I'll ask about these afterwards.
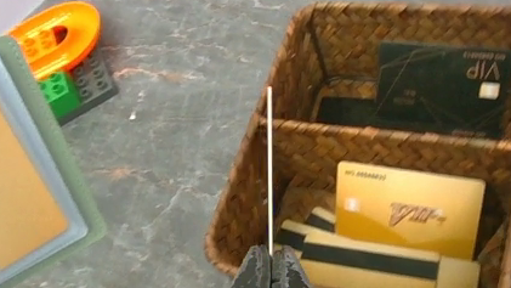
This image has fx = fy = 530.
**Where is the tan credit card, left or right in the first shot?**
right

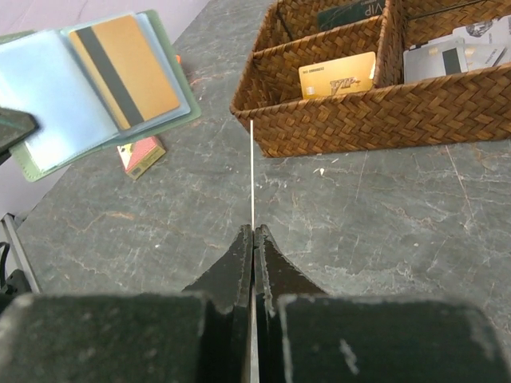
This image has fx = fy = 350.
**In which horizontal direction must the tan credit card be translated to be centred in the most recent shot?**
right

